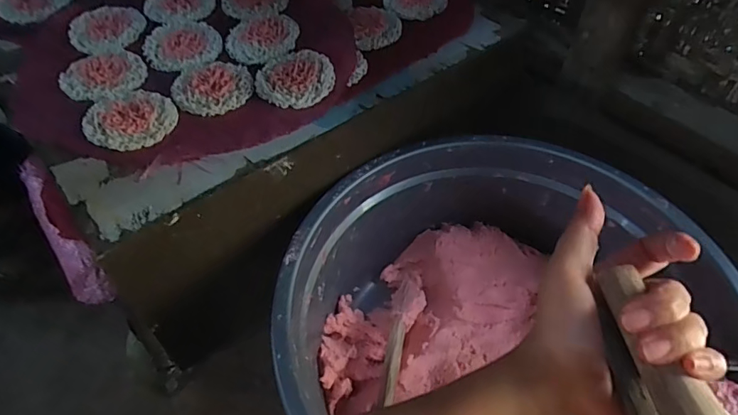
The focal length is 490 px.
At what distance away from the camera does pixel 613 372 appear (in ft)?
0.817

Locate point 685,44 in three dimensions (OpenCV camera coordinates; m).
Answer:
(0.419, -0.217, 0.645)

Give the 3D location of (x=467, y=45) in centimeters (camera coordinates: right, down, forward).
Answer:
(11.1, -18.2, 54.7)

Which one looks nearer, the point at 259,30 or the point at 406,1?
the point at 259,30

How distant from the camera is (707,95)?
648 mm

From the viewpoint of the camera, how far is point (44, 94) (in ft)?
1.501

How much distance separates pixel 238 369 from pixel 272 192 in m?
0.236

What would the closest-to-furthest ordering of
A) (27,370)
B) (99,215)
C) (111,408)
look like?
(99,215) < (27,370) < (111,408)

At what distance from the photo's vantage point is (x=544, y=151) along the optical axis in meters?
0.537

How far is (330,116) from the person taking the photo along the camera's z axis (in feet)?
1.541

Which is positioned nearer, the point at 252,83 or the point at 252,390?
the point at 252,83

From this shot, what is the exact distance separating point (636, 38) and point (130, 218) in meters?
0.680

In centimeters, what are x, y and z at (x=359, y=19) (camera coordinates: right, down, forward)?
(-1.1, -21.6, 55.9)

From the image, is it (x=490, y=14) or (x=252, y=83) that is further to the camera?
(x=490, y=14)

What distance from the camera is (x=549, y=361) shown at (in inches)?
9.91

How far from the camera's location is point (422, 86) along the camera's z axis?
509 mm

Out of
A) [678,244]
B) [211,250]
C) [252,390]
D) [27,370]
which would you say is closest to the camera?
[678,244]

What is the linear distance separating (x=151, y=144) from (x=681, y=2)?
2.160 feet

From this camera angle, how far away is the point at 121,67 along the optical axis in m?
0.498

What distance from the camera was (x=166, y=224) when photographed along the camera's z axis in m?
0.391

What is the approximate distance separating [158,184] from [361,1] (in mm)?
344

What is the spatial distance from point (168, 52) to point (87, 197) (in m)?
0.195

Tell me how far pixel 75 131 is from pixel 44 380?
1.118 m
